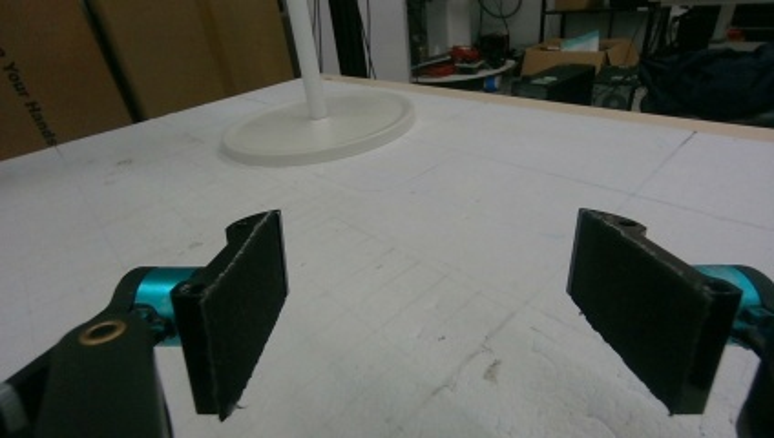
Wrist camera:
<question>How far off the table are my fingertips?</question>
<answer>6.7cm</answer>
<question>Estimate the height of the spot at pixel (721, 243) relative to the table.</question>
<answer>0.0cm</answer>
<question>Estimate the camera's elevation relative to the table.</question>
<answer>13.0cm</answer>
